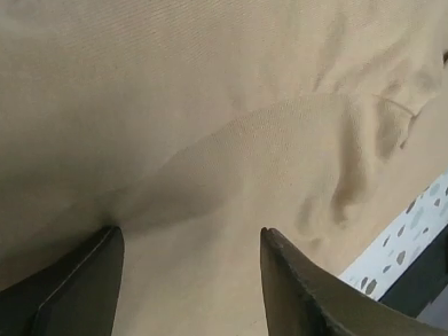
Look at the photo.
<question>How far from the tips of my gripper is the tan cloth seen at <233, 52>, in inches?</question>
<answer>2.4 inches</answer>
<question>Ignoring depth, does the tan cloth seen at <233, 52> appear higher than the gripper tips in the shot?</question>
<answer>yes</answer>
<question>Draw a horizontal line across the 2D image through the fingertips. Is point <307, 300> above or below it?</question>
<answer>below</answer>
